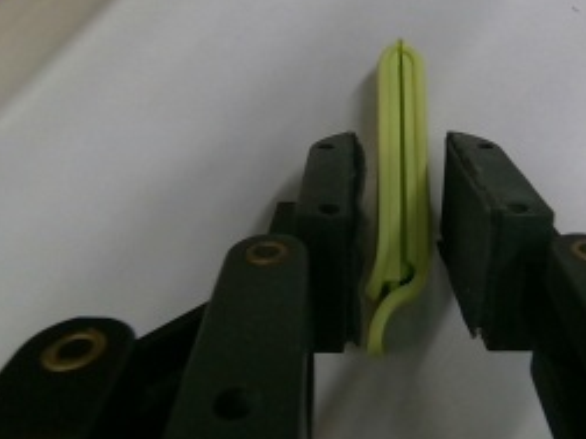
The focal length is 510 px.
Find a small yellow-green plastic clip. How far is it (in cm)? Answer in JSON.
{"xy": [398, 275], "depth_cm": 9.2}
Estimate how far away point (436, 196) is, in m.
0.106
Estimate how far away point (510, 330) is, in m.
0.080
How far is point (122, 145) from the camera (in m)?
0.121
